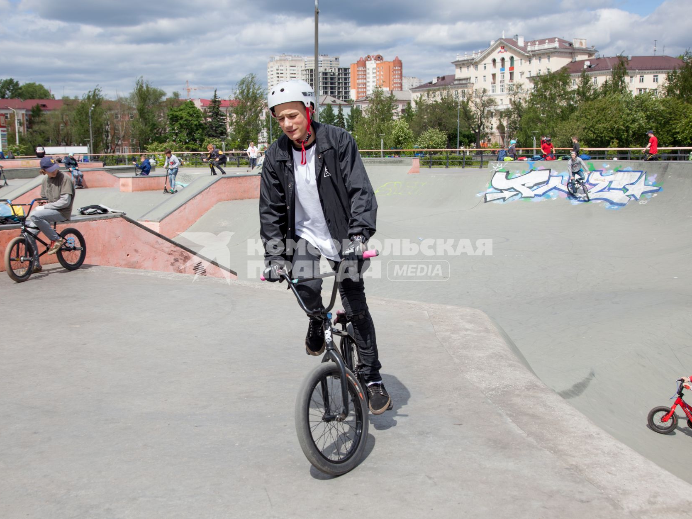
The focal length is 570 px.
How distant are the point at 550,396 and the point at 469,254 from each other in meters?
10.6

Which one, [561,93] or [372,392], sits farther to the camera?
[561,93]

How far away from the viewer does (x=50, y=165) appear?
7.46 meters

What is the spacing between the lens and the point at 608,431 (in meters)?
4.62

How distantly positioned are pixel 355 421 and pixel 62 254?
6284 millimetres

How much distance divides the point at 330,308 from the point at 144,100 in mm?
78663

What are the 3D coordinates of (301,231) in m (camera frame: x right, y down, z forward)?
(-0.24, -0.15, 3.12)

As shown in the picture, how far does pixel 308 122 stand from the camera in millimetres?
2891

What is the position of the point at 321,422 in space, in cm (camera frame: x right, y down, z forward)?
(-12, 78, 271)

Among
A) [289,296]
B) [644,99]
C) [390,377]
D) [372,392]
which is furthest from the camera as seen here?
[644,99]

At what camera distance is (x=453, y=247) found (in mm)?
14645

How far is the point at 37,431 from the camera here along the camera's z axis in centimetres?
310

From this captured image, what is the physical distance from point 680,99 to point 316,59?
5364 centimetres

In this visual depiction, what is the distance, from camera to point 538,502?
2367mm

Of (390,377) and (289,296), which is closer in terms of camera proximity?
(390,377)

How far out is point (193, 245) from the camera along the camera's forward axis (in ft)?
53.3

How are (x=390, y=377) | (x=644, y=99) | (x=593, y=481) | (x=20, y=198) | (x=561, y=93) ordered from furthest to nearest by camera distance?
(x=561, y=93) > (x=644, y=99) > (x=20, y=198) > (x=390, y=377) > (x=593, y=481)

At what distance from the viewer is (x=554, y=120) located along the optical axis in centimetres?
7420

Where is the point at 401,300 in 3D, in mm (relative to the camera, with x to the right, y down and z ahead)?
(628, 468, 6399)

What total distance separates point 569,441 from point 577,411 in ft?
1.56

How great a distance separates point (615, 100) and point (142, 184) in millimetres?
51857

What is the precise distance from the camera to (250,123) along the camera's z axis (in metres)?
76.1

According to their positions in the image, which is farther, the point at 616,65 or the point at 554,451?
the point at 616,65
